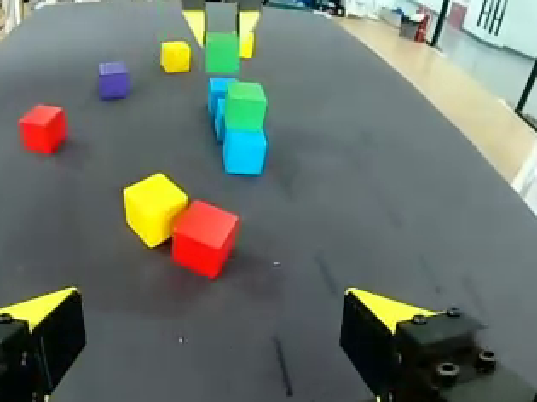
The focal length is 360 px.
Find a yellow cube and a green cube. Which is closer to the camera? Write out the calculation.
Yellow cube: at (155, 198), depth ≈ 21.8 cm
Green cube: at (246, 103), depth ≈ 27.6 cm
Comparison: 21.8 < 27.6
Answer: yellow cube
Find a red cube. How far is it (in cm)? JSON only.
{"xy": [205, 232], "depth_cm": 20.3}
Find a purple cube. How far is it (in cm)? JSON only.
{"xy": [115, 86], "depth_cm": 36.5}
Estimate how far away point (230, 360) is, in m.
0.17
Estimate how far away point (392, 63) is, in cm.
295.8
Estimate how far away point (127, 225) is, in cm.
23.8
